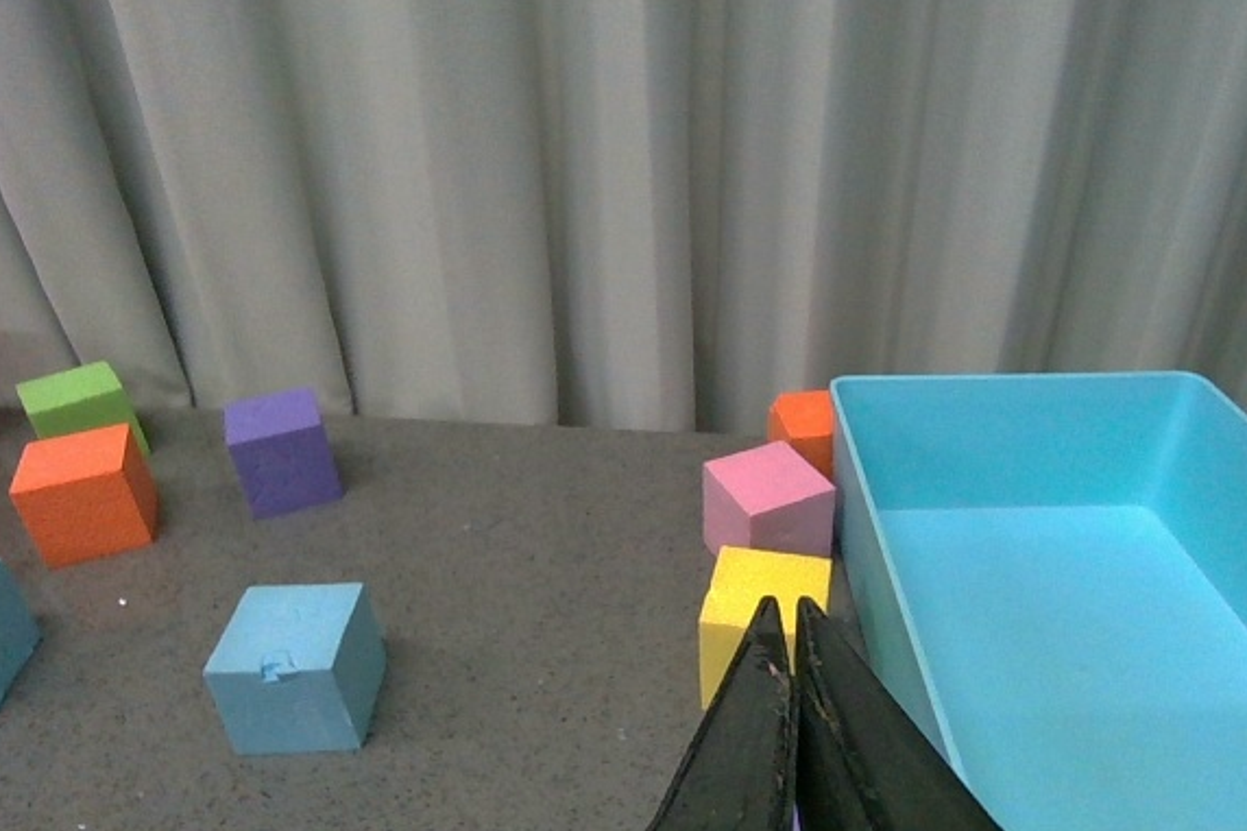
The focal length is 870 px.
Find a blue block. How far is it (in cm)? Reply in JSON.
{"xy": [295, 666], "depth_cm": 39.2}
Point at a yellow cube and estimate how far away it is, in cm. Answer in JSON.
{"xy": [746, 576], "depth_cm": 43.7}
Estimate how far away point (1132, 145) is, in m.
0.60
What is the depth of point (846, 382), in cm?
54.3
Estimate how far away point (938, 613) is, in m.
0.50
